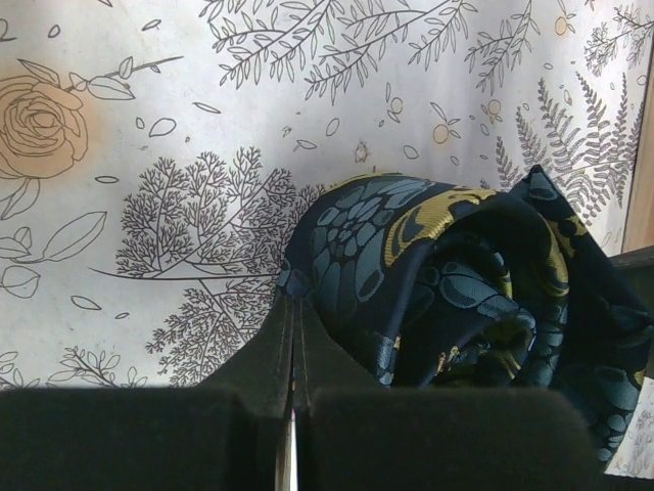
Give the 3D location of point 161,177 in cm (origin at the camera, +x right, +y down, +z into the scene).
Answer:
(-5.0, -2.1, 13.0)

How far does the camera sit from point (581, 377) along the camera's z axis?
15.4 centimetres

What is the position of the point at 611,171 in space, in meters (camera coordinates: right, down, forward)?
(0.164, -0.043, 0.261)

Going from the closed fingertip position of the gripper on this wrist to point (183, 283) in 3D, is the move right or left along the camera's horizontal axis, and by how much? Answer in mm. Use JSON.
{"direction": "left", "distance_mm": 36}

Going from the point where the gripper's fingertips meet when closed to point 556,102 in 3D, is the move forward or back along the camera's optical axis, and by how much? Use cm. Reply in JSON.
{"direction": "forward", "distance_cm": 7.3}

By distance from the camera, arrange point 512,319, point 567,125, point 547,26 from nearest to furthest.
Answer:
point 512,319
point 547,26
point 567,125

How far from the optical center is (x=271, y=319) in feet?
0.390

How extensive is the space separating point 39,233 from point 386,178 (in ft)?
0.348

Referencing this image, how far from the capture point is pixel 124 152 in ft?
0.404

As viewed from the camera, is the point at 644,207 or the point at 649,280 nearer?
the point at 649,280

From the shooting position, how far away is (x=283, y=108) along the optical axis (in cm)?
14.6

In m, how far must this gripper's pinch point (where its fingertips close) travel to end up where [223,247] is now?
0.031

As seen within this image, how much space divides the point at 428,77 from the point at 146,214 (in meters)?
0.120

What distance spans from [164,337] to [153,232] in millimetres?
35

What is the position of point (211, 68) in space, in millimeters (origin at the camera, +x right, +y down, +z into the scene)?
(-35, -54, 131)

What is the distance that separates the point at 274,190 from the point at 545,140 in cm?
14.9

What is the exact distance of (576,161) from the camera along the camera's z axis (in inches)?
9.49

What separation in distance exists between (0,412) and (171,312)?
0.369ft

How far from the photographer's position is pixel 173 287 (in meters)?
0.139

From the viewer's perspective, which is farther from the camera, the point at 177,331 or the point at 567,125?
the point at 567,125

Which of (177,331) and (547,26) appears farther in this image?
(547,26)

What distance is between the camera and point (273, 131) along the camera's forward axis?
0.480ft

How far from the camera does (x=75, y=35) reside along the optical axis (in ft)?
0.365

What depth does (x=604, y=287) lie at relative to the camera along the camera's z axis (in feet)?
0.482

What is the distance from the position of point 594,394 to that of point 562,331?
0.086 feet

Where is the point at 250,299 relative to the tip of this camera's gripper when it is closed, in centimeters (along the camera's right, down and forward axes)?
(-1.7, -0.1, 0.6)

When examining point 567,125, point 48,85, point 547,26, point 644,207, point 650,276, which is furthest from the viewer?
point 644,207
